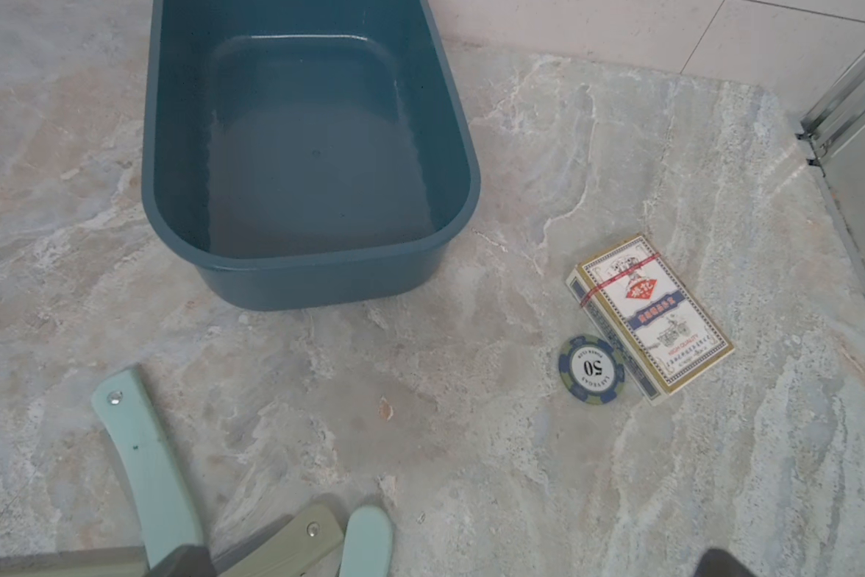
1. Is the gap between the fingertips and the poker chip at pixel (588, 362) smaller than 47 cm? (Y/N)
Y
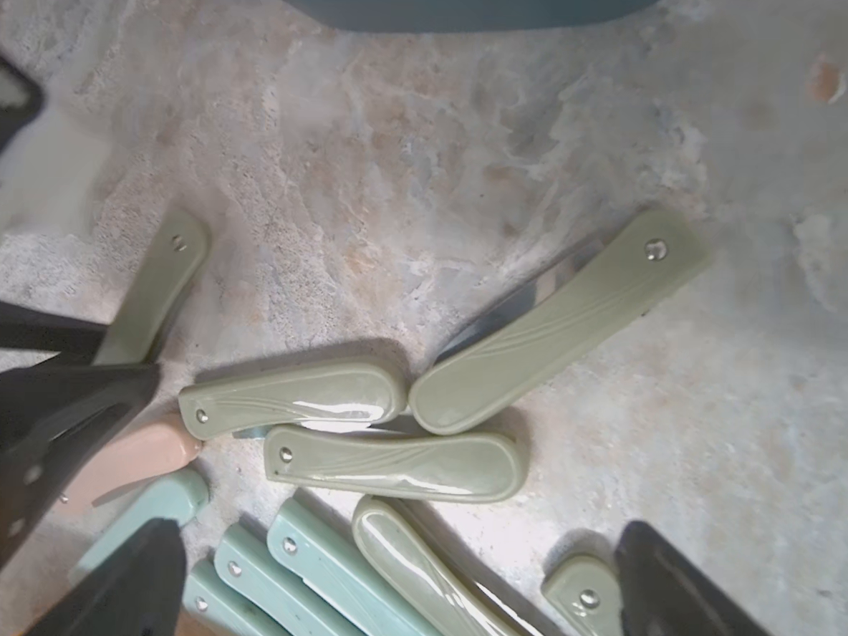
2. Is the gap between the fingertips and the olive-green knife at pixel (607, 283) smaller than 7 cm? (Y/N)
N
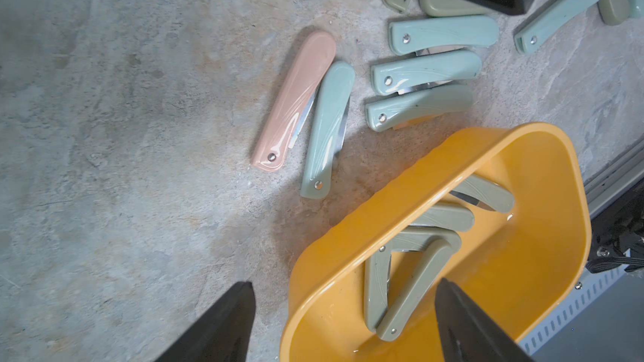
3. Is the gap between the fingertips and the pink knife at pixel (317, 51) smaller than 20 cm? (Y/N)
Y
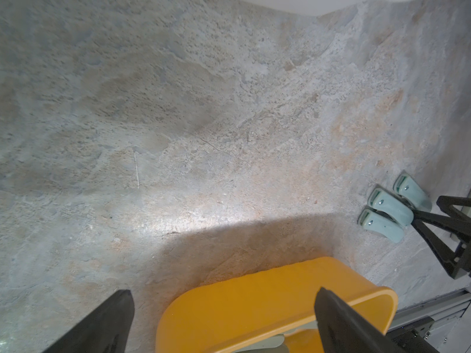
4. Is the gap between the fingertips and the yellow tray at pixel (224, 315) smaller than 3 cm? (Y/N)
N
